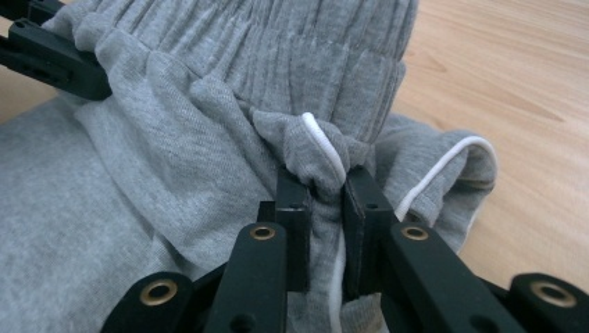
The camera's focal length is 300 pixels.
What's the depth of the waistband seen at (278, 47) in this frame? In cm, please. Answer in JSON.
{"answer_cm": 10.3}
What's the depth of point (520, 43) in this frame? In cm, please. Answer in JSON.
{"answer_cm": 22.4}
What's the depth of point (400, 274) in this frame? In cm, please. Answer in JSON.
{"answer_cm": 6.2}
